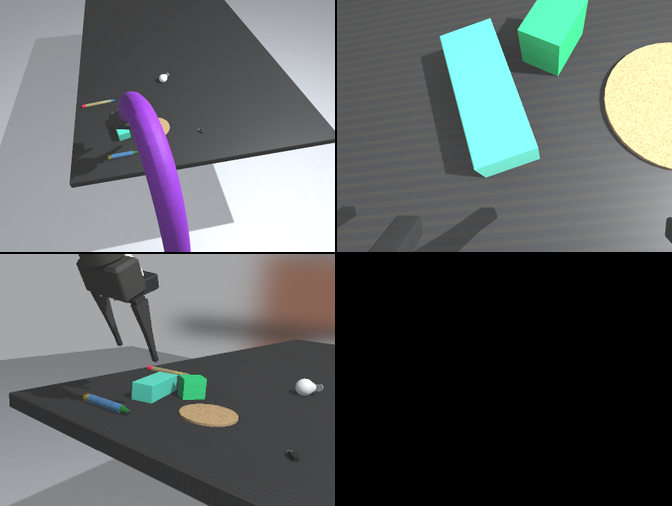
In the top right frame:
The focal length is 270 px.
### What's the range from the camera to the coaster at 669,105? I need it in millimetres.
Estimated at 196 millimetres.

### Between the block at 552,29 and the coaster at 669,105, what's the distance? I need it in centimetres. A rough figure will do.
~10 centimetres

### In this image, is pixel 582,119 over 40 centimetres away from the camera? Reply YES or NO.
NO.

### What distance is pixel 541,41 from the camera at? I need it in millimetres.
190 millimetres.

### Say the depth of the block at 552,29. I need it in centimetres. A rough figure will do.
It's roughly 19 centimetres from the lens.

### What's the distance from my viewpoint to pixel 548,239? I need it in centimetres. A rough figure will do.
Around 19 centimetres.

